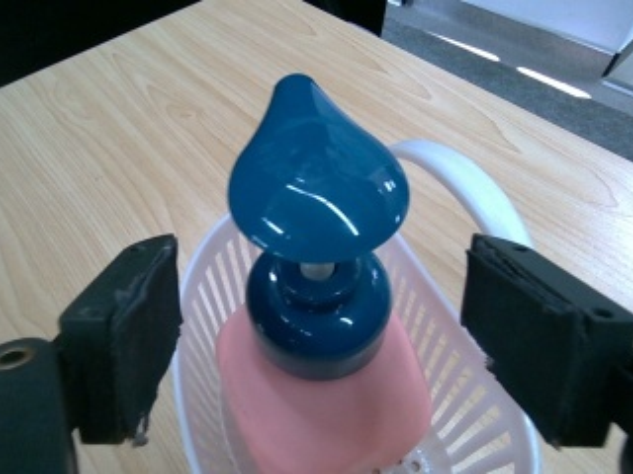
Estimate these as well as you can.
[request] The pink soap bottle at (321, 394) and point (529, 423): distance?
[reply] About 5.1 cm, straight-line.
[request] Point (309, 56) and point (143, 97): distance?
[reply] About 16.0 cm, straight-line.
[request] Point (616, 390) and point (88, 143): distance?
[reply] About 37.0 cm, straight-line.
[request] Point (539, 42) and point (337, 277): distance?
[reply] About 169.9 cm, straight-line.
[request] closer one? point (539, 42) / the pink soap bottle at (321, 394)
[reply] I'd say the pink soap bottle at (321, 394).
